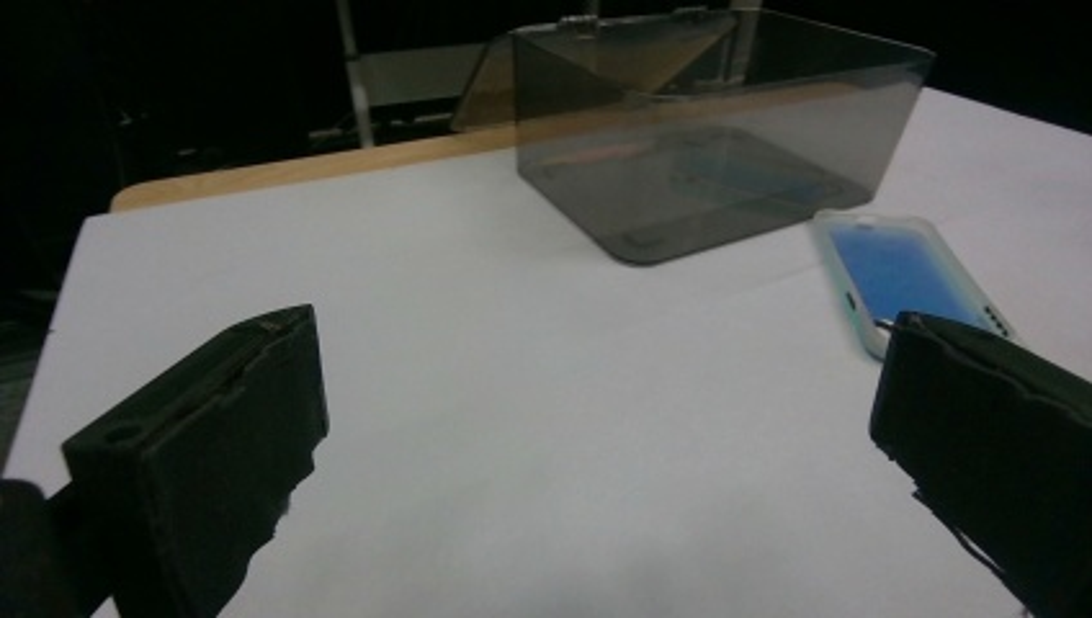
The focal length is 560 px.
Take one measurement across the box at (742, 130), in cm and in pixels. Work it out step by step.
True span ≈ 25.7 cm
Endpoints: (519, 148), (907, 118)
Apparent span = √((907 - 519)² + (148 - 118)²) = 389 px
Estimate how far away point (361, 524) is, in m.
0.20
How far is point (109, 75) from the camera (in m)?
1.43
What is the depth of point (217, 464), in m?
0.06
